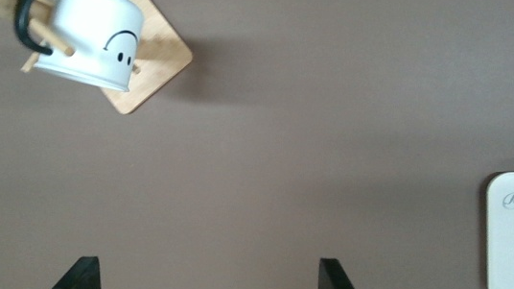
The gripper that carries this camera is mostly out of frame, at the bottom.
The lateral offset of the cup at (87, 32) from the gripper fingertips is 0.13 m left.
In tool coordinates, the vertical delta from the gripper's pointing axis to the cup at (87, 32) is 0.14 m up.
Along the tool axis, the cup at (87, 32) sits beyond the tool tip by 0.20 m.
